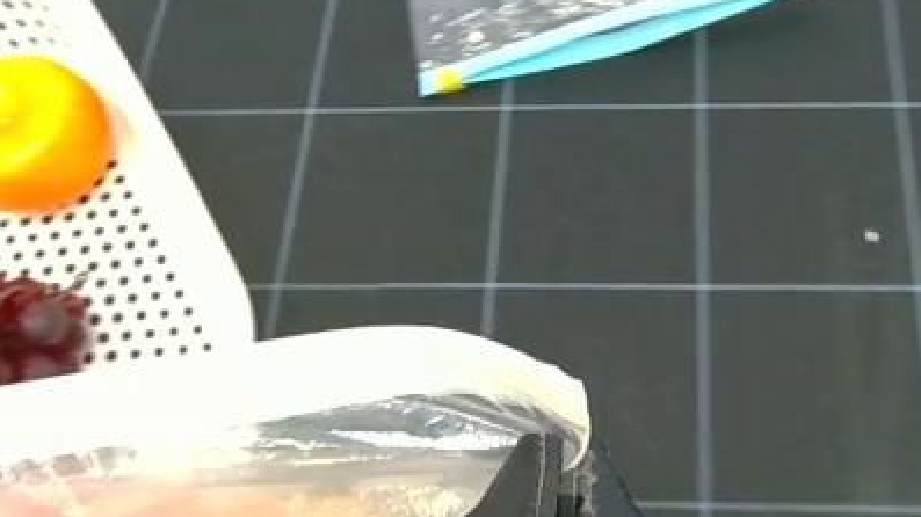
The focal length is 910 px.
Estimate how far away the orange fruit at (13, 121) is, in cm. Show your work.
True span ≈ 7.5 cm
Edge pixels: (13, 59), (13, 209)
Span in pixels = 209 − 59 = 150 px
Depth = focal length × true span ÷ span in pixels = 910 × 7.5 ÷ 150 = 45.5 cm
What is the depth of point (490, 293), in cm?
45.0
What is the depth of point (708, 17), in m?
0.491
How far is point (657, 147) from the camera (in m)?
0.476
